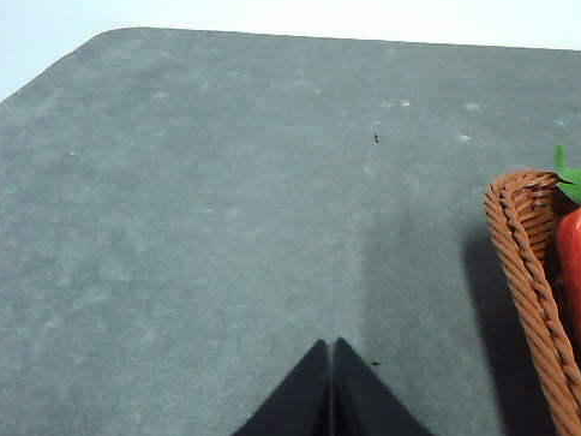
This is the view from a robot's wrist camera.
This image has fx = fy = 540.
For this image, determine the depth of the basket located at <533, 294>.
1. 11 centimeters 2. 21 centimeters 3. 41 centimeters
2
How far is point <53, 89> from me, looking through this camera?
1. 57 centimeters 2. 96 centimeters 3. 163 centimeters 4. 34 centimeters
1
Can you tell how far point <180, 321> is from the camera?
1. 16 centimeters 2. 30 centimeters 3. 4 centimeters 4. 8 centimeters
2
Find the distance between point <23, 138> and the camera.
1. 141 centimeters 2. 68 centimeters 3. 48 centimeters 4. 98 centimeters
3
